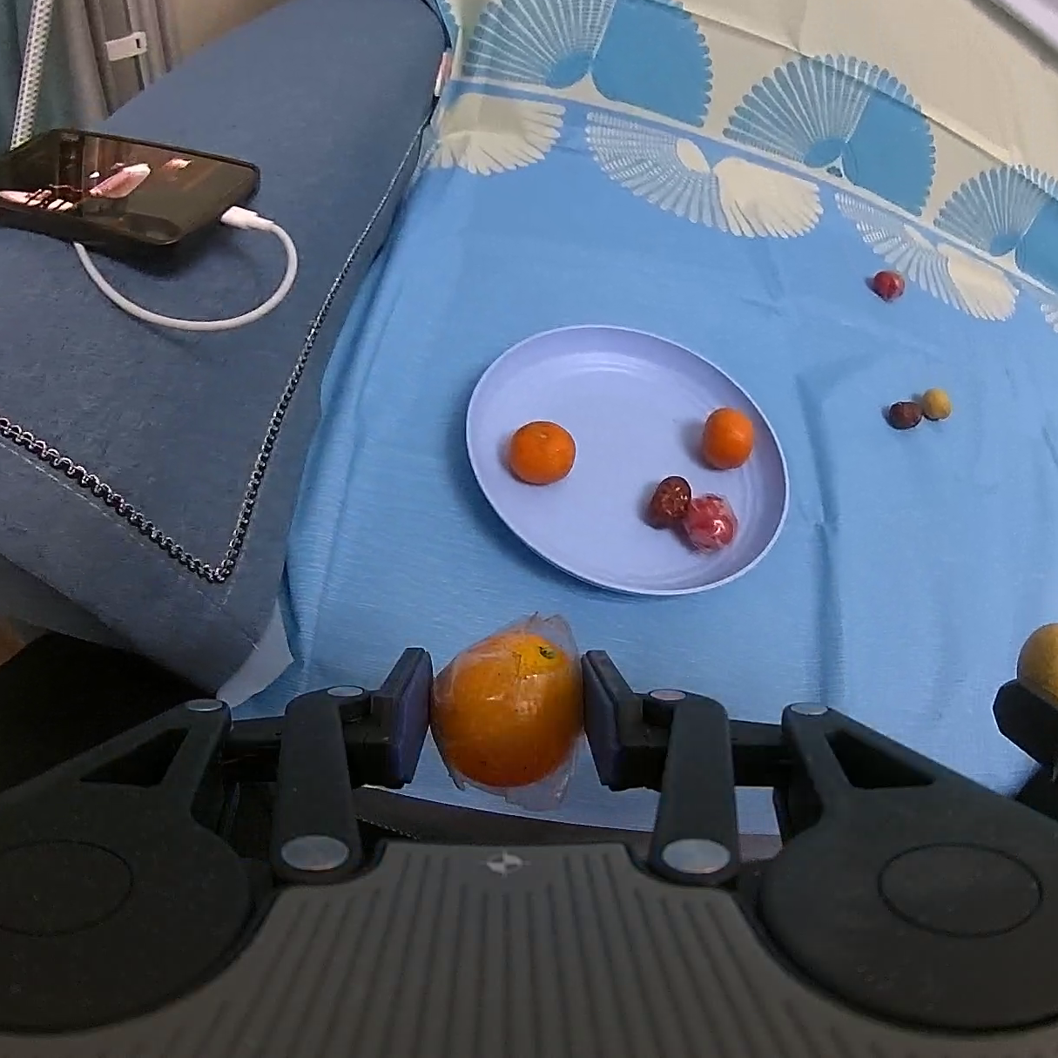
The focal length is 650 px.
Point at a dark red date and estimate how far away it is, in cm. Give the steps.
Pixel: (670, 502)
Opposite edges: (657, 527), (682, 477)
Apparent size = √((682 - 657)² + (527 - 477)²) = 56 px
Physical size ≈ 3.3 cm
Depth = focal length · physical size / apparent size = 650 · 3.3 / 56 = 38.3 cm
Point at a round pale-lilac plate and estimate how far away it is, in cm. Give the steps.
Pixel: (590, 380)
Opposite edges: (478, 381), (776, 542)
Apparent size = √((776 - 478)² + (542 - 381)²) = 339 px
Physical size ≈ 19.8 cm
Depth = focal length · physical size / apparent size = 650 · 19.8 / 339 = 38.0 cm
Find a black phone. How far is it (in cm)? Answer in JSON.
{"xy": [111, 188], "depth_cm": 23.0}
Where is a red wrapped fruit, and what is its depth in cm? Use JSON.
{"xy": [710, 525], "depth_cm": 34.5}
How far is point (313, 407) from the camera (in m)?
0.36
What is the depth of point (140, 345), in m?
0.22
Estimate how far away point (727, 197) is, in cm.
59.0
